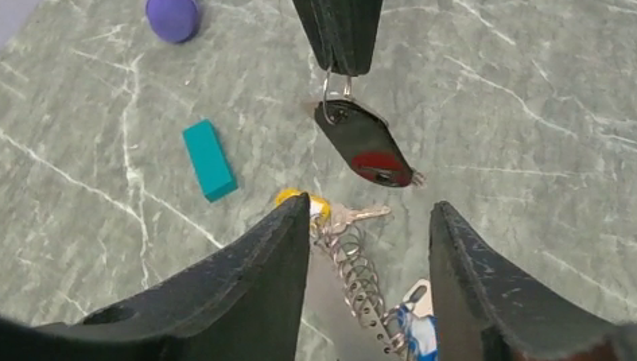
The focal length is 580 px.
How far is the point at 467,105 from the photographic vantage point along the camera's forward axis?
44.6 centimetres

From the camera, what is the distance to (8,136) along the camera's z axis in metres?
0.60

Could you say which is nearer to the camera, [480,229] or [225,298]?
[225,298]

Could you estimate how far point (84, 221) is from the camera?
0.52 meters

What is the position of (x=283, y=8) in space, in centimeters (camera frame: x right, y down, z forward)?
(-3.4, -17.1, 57.8)

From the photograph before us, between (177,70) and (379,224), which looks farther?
(177,70)

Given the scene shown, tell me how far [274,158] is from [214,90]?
0.11 meters

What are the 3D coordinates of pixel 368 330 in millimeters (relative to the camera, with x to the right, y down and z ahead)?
(33, 96, 380)

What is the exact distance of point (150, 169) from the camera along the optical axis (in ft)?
1.71

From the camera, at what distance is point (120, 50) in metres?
0.62

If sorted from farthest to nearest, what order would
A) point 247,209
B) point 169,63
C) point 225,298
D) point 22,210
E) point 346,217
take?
point 169,63 → point 22,210 → point 247,209 → point 346,217 → point 225,298

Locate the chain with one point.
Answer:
(369, 295)

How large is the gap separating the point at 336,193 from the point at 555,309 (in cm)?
36.8

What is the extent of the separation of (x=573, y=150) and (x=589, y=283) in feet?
0.33

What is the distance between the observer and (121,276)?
472 mm

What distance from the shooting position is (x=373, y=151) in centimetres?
17.0

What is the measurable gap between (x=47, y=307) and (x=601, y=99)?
451 millimetres

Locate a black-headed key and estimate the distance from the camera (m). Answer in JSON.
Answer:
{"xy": [362, 142], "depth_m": 0.168}

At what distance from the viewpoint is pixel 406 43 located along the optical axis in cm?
50.1
